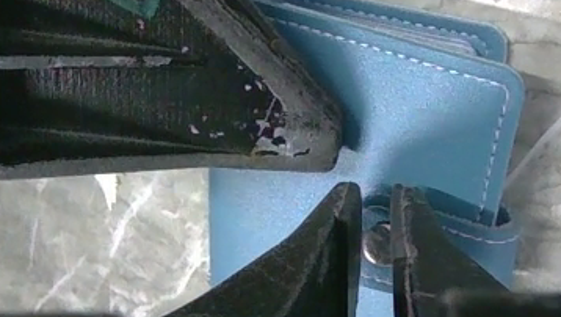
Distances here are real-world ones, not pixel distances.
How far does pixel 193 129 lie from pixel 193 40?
0.020m

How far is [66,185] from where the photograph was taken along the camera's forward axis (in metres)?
0.255

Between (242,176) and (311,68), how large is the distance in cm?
4.0

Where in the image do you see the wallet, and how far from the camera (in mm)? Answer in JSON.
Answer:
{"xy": [416, 110], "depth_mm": 143}

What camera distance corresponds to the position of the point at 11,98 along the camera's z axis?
14.9 cm

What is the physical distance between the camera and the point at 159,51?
5.47 inches

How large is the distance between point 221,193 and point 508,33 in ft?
0.284

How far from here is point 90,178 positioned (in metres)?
0.246

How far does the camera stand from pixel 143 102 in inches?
5.79

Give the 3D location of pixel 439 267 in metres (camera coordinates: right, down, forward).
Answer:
(0.023, 0.016, 0.097)

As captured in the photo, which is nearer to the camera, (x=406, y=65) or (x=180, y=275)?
(x=406, y=65)

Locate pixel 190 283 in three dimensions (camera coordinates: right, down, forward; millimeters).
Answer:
(-28, 41, 236)

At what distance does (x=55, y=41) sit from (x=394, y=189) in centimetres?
7.4

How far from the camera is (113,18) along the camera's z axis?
0.138 metres

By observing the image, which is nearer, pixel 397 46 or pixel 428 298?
pixel 428 298

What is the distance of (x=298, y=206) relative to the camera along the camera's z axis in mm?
171

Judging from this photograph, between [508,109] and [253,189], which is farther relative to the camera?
[253,189]

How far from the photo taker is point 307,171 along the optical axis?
15.5 centimetres
